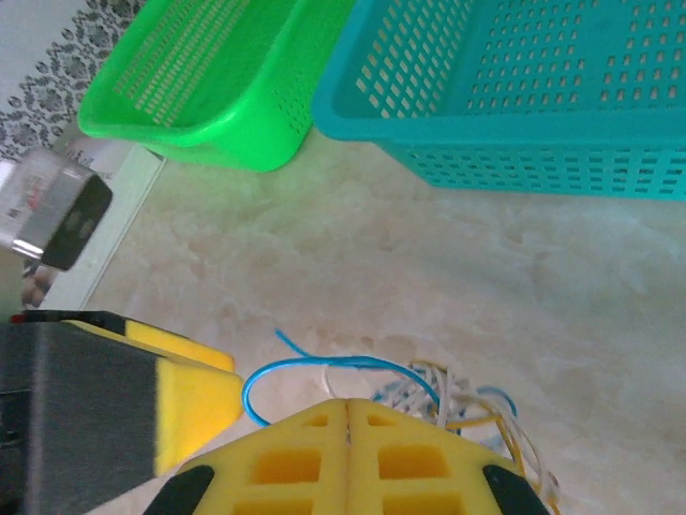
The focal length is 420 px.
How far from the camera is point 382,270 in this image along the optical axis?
298 millimetres

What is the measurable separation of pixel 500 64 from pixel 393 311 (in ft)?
0.691

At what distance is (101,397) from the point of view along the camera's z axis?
120 mm

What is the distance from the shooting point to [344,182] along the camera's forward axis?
35.1 cm

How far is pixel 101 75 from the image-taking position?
17.41 inches

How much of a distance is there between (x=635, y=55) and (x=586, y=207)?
11.7 centimetres

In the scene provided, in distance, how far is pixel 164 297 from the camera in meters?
0.392

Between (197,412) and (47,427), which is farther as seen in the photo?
(197,412)

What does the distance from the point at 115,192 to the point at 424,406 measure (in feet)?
1.283

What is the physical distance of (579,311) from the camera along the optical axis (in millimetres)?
230

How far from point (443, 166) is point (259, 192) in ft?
0.645

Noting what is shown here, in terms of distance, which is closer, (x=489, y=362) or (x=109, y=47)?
(x=489, y=362)

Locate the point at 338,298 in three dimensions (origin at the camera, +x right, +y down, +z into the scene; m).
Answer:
(-0.004, 0.026, 0.305)

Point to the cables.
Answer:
(430, 388)

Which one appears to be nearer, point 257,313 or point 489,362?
point 489,362

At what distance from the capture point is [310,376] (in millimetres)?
288

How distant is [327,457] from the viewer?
67mm

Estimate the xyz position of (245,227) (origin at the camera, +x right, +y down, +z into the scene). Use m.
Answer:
(-0.088, -0.031, 0.383)
